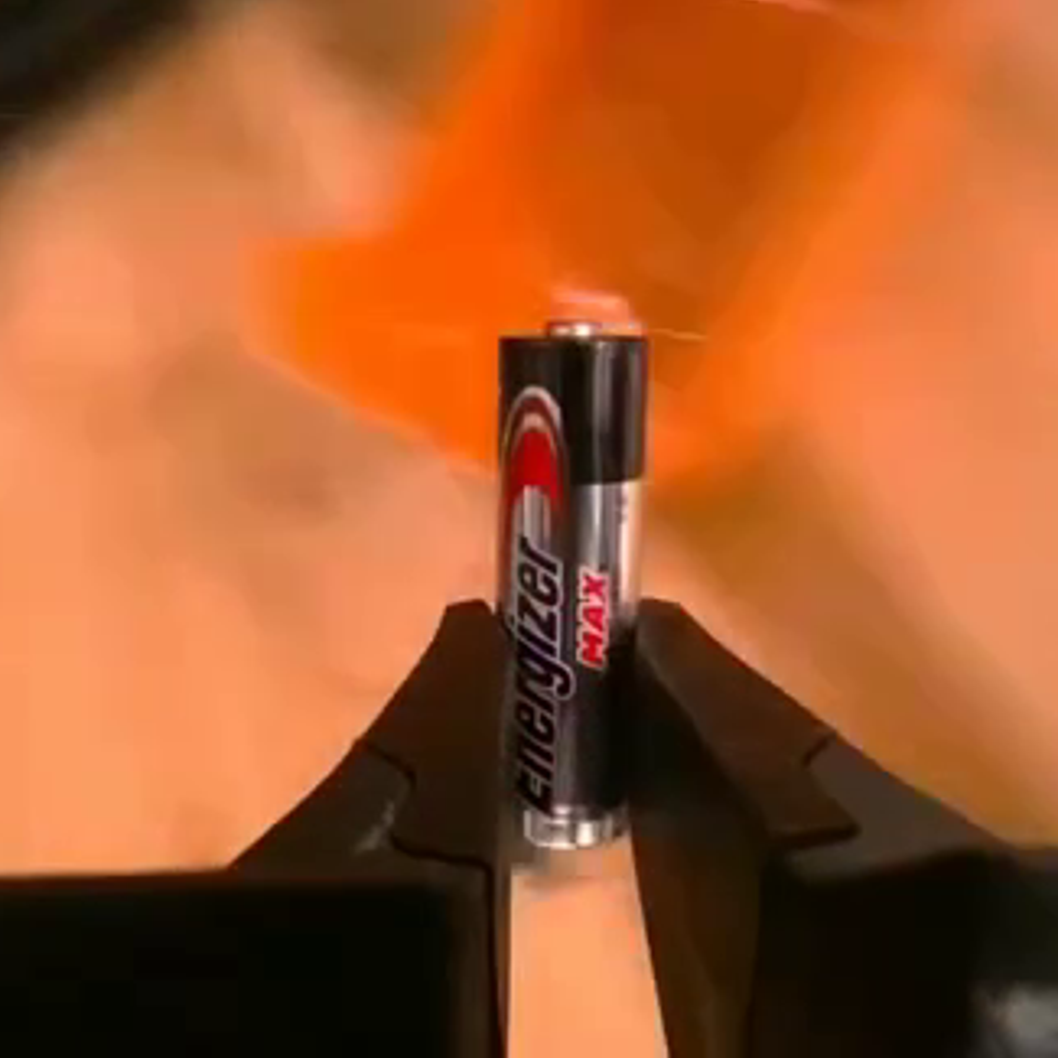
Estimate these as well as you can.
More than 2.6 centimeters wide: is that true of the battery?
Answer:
no
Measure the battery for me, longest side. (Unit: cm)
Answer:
about 4.8 centimeters
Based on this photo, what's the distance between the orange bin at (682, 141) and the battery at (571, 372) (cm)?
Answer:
about 18.5 centimeters
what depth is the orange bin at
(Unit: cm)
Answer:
about 26.0 centimeters
